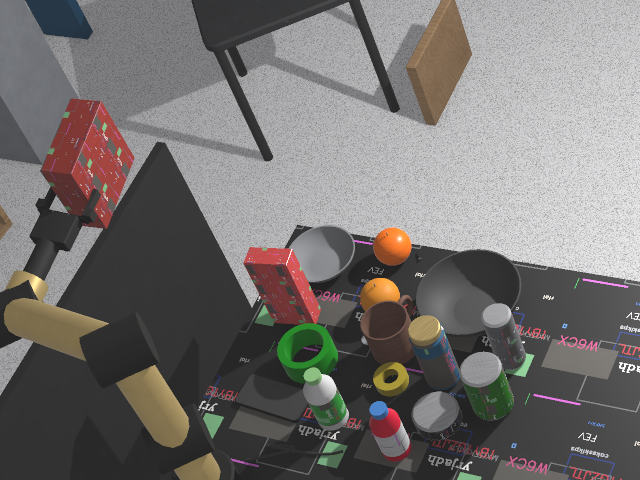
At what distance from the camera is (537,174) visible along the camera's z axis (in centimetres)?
454.2

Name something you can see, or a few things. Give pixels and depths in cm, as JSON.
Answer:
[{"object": "can", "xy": [437, 416], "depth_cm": 302.3}]

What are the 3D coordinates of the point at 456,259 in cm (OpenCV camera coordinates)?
(25.4, 3.6, 322.5)

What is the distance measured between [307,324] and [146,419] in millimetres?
452

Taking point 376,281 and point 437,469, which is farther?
point 376,281

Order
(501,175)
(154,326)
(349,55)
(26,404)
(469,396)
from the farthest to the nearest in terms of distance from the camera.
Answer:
(349,55)
(501,175)
(154,326)
(26,404)
(469,396)

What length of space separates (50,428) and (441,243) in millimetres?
1514

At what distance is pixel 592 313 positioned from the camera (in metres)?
3.112

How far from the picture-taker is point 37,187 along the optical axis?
200.16 inches

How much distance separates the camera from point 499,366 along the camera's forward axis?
2.960 metres

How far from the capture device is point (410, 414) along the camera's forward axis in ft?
10.126

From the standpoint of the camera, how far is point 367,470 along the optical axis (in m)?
3.036

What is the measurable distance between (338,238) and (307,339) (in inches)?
9.67

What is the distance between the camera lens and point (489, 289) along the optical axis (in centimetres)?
320.9

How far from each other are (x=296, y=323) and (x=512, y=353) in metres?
0.458

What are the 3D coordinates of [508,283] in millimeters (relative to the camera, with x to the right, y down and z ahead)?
(346, 80, 3184)

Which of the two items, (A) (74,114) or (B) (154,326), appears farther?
(B) (154,326)

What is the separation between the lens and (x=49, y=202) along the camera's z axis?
3.234 meters
